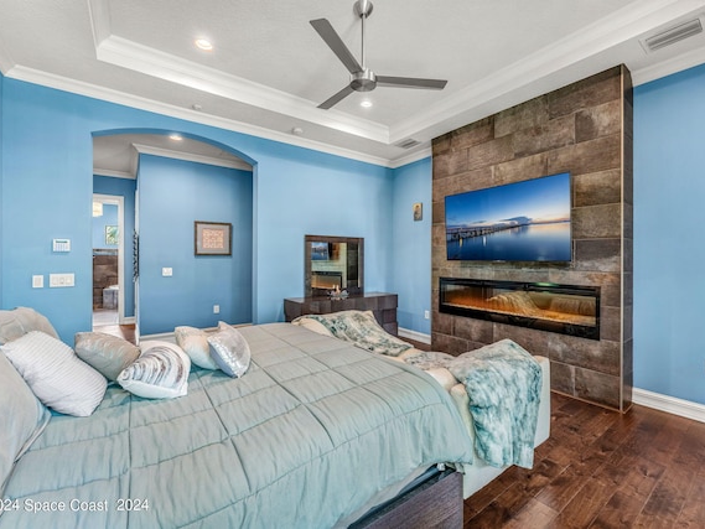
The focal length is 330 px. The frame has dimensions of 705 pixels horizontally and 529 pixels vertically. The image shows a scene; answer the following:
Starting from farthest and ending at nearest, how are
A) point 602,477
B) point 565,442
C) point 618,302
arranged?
point 618,302 → point 565,442 → point 602,477

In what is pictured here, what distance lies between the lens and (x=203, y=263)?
213 inches

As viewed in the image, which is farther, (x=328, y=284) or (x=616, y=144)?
(x=328, y=284)

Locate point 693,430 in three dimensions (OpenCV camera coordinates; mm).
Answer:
(2517, 1224, 2258)

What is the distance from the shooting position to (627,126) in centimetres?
266

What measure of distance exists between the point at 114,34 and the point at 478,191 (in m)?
3.63

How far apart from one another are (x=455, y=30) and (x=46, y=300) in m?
4.13

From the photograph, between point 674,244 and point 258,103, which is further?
point 258,103

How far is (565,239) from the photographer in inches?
115

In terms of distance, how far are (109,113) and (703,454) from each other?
5.47 m

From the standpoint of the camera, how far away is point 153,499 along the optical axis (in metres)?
0.89

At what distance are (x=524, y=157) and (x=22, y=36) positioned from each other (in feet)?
14.0

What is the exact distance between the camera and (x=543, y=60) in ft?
9.08

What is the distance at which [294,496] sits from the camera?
1.03 m

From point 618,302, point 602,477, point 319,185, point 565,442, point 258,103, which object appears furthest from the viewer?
point 319,185

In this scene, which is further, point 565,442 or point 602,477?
point 565,442

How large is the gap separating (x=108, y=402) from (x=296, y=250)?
125 inches

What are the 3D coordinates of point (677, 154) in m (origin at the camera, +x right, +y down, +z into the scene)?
(2.66, -0.90, 2.51)

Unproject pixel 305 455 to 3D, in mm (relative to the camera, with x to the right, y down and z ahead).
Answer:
(-153, 636, 1097)

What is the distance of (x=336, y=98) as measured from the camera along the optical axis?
2.75 meters

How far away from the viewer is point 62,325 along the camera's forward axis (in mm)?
3085

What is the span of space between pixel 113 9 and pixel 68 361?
2505 mm

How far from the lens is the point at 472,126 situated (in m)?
3.81
